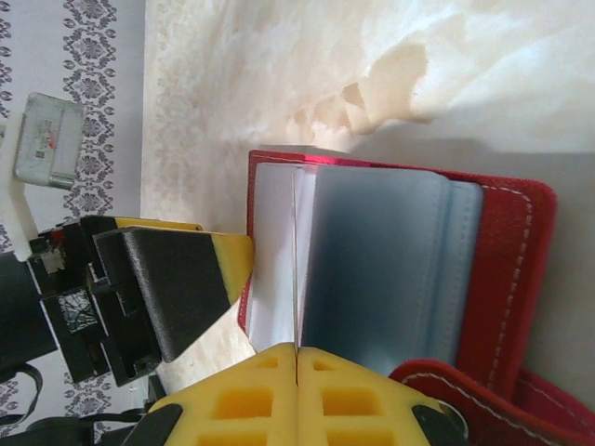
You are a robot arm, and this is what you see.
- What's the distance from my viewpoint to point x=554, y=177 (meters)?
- 0.079 meters.
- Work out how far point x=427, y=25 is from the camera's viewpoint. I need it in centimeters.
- 10.8 centimeters.
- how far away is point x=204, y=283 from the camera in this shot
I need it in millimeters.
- 162 millimeters.
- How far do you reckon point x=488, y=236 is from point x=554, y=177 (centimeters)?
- 1.9 centimeters.
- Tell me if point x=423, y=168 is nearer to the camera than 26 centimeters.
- Yep.
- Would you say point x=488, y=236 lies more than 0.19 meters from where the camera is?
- Nope.
